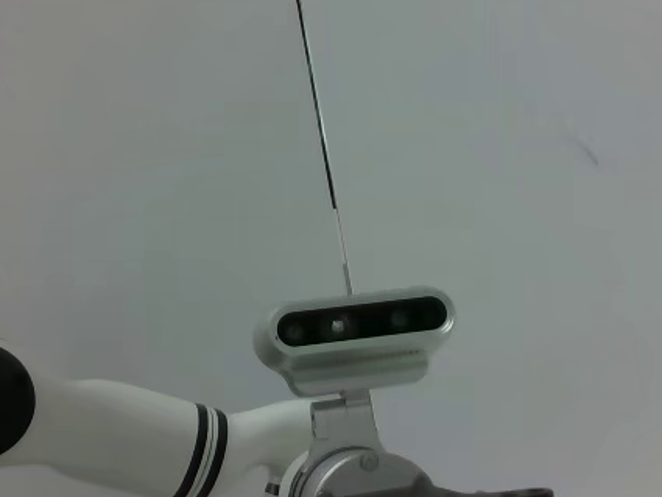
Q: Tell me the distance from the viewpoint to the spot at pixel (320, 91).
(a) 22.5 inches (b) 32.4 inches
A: (b) 32.4 inches
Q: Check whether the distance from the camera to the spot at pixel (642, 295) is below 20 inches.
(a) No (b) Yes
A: (a) No
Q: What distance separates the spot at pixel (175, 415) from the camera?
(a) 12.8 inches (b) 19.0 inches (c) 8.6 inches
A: (b) 19.0 inches
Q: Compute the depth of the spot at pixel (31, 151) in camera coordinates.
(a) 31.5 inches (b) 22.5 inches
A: (a) 31.5 inches
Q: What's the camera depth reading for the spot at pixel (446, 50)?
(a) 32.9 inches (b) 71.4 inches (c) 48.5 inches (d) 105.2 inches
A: (a) 32.9 inches
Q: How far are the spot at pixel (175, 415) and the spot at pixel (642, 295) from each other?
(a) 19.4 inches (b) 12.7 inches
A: (a) 19.4 inches
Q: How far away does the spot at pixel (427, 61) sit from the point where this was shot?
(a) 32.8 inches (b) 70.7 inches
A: (a) 32.8 inches
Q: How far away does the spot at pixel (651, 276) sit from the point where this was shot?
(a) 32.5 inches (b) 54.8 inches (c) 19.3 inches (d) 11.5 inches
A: (a) 32.5 inches
